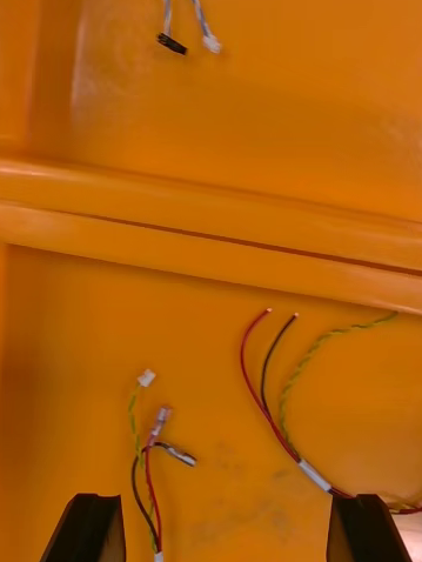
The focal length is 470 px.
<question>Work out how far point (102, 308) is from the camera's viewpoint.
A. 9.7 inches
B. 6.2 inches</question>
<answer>A.</answer>
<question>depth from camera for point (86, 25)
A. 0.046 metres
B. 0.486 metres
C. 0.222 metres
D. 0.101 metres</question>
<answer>C.</answer>
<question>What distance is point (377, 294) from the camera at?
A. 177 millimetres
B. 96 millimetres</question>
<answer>A.</answer>
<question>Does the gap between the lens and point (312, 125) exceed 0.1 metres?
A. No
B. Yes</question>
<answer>B.</answer>
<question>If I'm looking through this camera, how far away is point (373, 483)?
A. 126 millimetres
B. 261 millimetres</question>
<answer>B.</answer>
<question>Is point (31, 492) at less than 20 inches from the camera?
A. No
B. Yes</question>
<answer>B.</answer>
